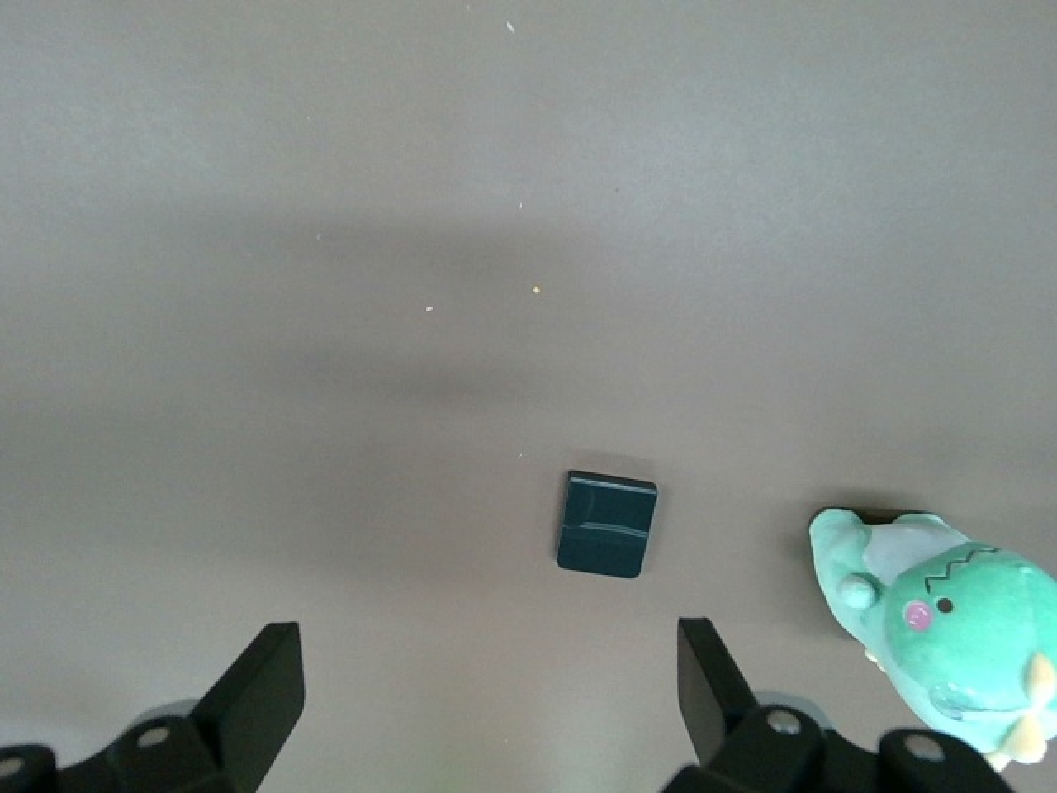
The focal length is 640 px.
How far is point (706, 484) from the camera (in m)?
0.515
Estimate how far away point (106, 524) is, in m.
0.568
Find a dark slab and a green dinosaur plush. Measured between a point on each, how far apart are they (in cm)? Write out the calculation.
Dark slab: pixel (608, 526), depth ≈ 52.2 cm
Green dinosaur plush: pixel (942, 638), depth ≈ 36.4 cm
Difference across the image ≈ 17.7 cm
Depth difference = 52.2 - 36.4 = 15.8 cm
Total distance = √(difference across the image² + depth difference²) = √(17.7² + 15.8²) = 23.7 cm
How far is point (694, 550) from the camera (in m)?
0.534
